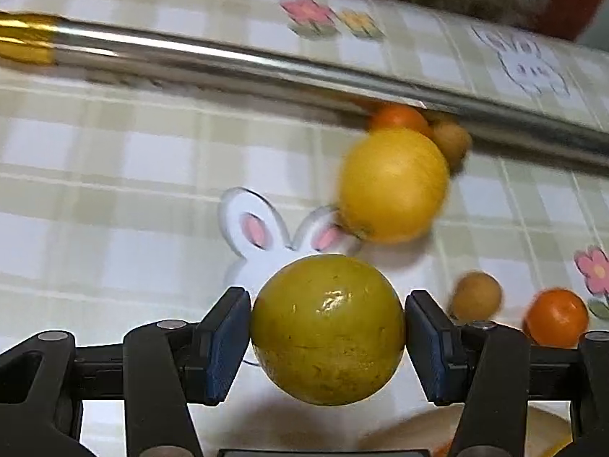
Would carrying the big yellow orange located at (392, 181) to the yellow-green fruit located at (328, 332) move it farther from the camera or closer to the camera?
Answer: closer
Considering only the vertical axis of the image, is the yellow-green fruit located at (328, 332) down or up from the big yellow orange located at (392, 181)?
Answer: down
Does the big yellow orange located at (392, 181) have a width below 0.93 inches? Reply YES or NO.
Answer: NO
